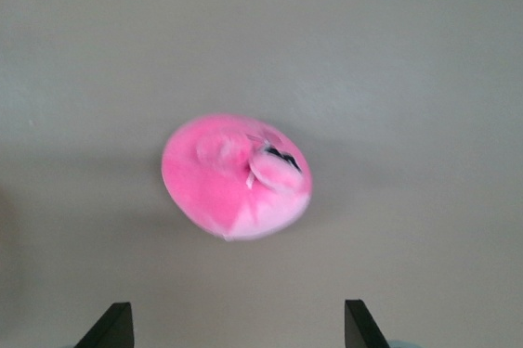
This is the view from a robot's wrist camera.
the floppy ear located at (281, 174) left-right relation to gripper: right
